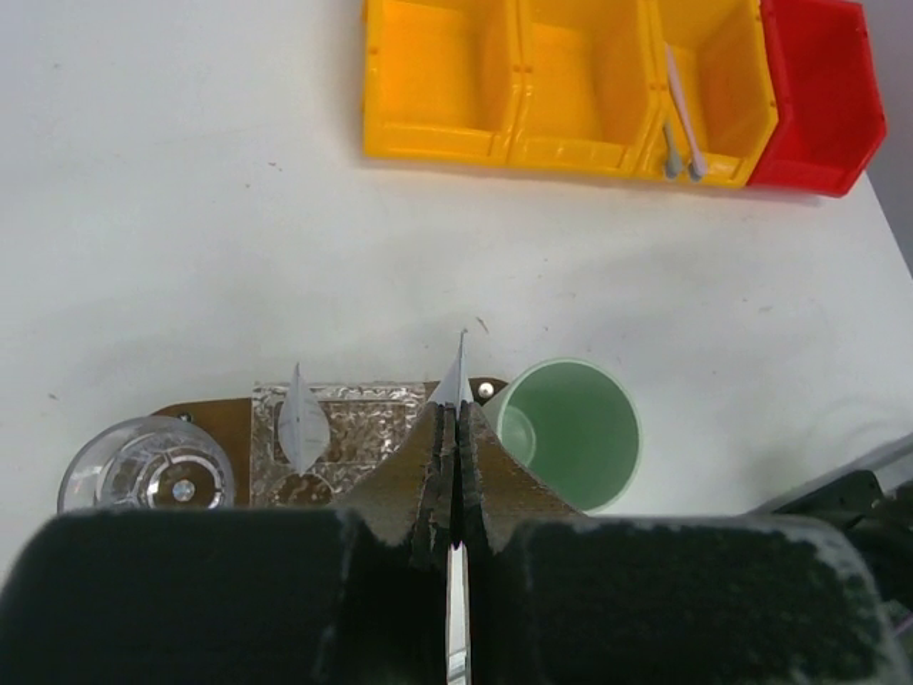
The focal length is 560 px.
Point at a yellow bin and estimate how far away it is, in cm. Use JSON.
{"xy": [442, 57], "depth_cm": 50.6}
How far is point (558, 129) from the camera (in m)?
0.523
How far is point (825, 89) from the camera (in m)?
0.562
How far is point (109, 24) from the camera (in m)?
0.444
